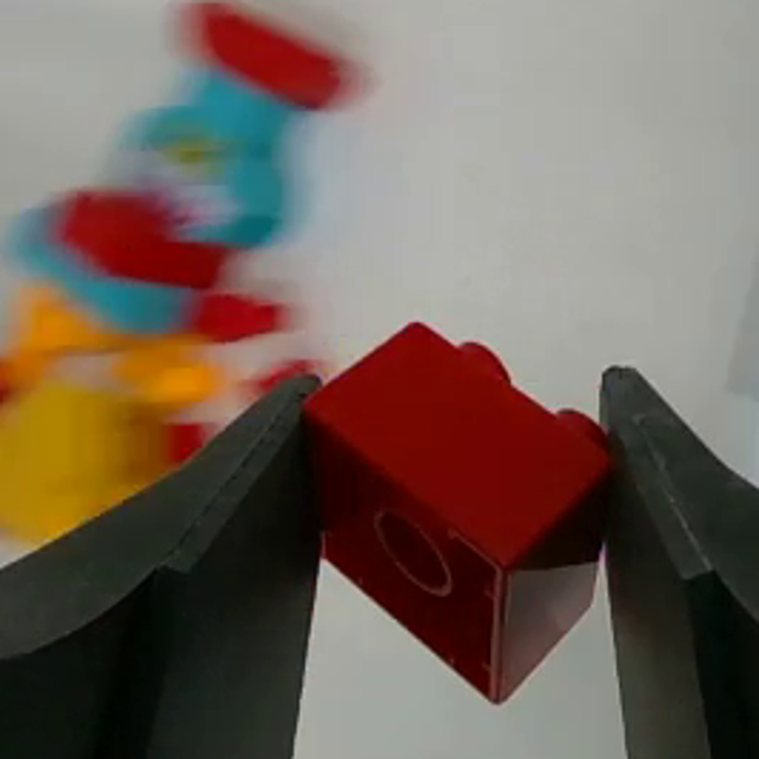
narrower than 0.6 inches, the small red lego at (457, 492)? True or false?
false
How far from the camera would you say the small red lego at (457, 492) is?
11.5 centimetres
